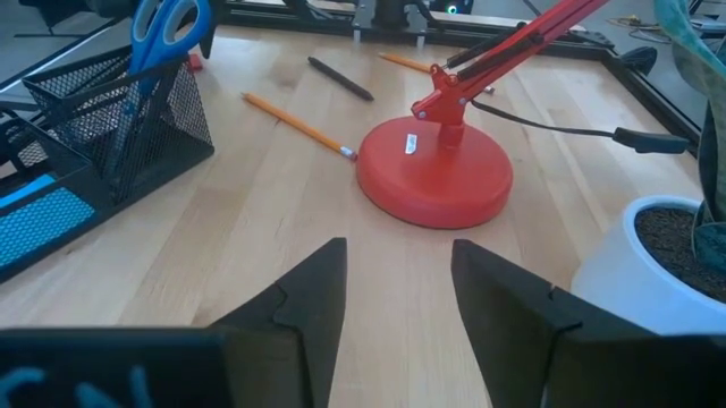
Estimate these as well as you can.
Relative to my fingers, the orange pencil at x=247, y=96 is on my left.
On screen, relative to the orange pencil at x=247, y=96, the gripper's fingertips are lower.
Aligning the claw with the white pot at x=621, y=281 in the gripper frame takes 5.7 inches right and 2.6 inches down.
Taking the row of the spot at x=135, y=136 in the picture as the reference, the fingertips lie below it.
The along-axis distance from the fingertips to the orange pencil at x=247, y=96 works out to 14.6 inches.
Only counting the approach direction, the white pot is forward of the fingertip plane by 3.9 inches.
